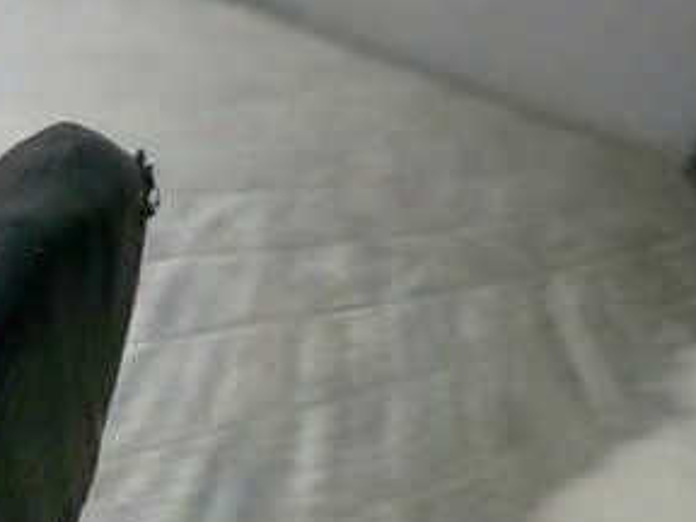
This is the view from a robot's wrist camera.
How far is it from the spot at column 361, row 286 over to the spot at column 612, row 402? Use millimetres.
Close to 254 mm.

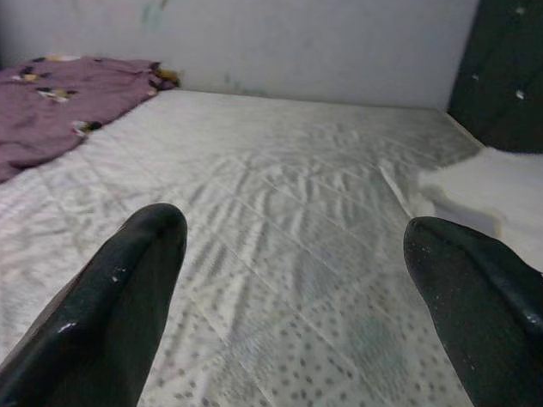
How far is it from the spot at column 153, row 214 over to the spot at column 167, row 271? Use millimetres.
Close to 15 mm.

